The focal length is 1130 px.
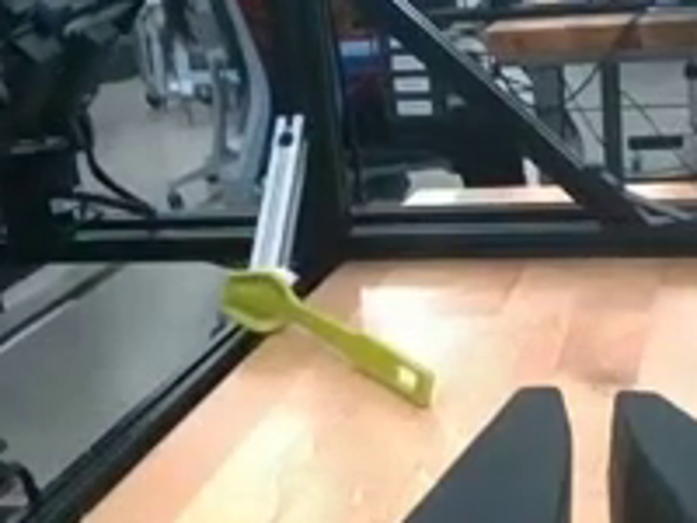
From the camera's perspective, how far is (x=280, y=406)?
2.087 feet

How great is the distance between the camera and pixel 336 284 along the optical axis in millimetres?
841

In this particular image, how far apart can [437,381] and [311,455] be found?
0.10 meters

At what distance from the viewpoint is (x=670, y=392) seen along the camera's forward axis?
1.895ft

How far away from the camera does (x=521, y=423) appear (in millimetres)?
96

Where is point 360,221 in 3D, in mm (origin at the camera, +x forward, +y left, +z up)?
(916, -12, 32)

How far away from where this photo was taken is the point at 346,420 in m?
0.61

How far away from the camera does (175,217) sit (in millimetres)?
1000

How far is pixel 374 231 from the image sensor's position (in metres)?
0.90

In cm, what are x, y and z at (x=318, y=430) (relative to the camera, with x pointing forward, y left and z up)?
(59.7, 1.4, -8.8)

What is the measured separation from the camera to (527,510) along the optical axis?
78 millimetres

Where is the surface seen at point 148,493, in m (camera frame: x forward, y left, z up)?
(0.553, 0.093, -0.111)

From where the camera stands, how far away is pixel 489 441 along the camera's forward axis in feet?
0.29
